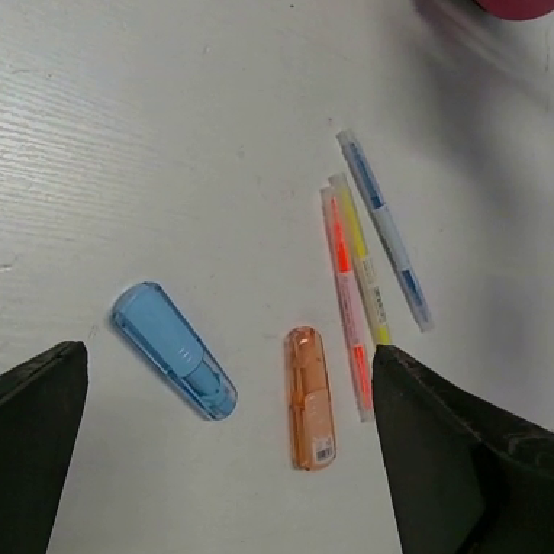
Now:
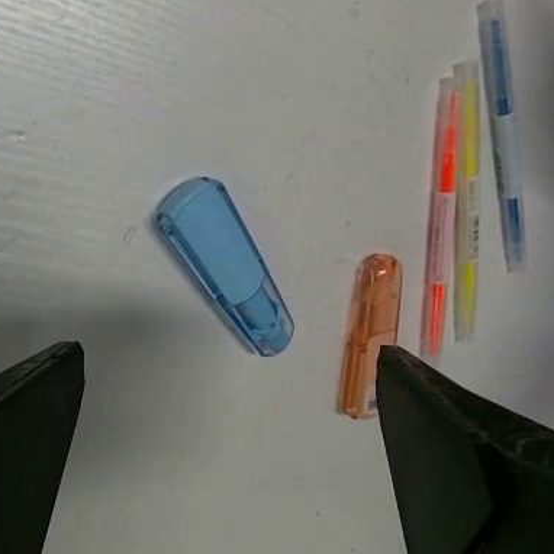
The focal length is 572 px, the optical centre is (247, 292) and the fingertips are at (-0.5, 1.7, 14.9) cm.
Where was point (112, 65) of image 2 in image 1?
[67, 213]
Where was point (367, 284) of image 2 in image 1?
[294, 353]
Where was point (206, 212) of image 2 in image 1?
[149, 306]
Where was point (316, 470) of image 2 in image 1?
[284, 525]
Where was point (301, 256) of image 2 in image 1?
[233, 336]
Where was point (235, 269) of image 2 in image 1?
[179, 348]
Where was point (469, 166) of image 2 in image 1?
[359, 249]
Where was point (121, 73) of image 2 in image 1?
[74, 217]
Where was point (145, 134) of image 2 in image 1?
[97, 256]
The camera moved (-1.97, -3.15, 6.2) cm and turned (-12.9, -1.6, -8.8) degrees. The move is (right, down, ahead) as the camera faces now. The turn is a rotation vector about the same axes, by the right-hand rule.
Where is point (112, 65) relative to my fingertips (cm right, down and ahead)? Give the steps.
In image 1: (67, 213)
Lens distortion: small
With the camera's turn undone = (67, 213) rotated by (12.9, 1.6, 8.8) degrees = (99, 49)
Shift in y = 49 - 65 = -16 px
Pixels from centre = 49 - 292 = -243 px
Depth = (focal length * move down - pixels from centre * move ahead) / shift = (572 * (-3.15) - (-243) * 6.2) / (-16) = (-1801.8 - (-1506.6)) / (-16) = -295.2 / (-16) = 18.4 cm
Right of the camera = (x - centre x) * depth / focal length = (112 - 247) * 18.4 / 572 = -4.3 cm
Down from the camera = (y - centre y) * depth / focal length = (65 - 292) * 18.4 / 572 = -7.3 cm
From the fingertips = (right, down, depth) - fingertips = (-4.3, -7.3, 18.4) - (-0.5, 1.7, 14.9) = (-3.8, -9.0, 3.5) cm
Would closing now pinch that exact spot? no
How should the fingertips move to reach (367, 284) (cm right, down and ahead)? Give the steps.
In image 1: (294, 353)
Lens distortion: small
With the camera's turn undone = (294, 353) rotated by (12.9, 1.6, 8.8) degrees = (310, 232)
Shift in x = 310 - 367 = -57 px
Pixels from centre = 310 - 247 = 63 px
Depth = (focal length * move right - pixels from centre * move ahead) / shift = (572 * (-1.97) - 63 * 6.2) / (-57) = (-1126.84 - 390.6) / (-57) = -1517.44 / (-57) = 26.6 cm
Right of the camera = (x - centre x) * depth / focal length = (367 - 247) * 26.6 / 572 = 5.6 cm
Down from the camera = (y - centre y) * depth / focal length = (284 - 292) * 26.6 / 572 = -0.4 cm
From the fingertips = (right, down, depth) - fingertips = (5.6, -0.4, 26.6) - (-0.5, 1.7, 14.9) = (6.1, -2.1, 11.7) cm
Would closing now pinch that exact spot? no
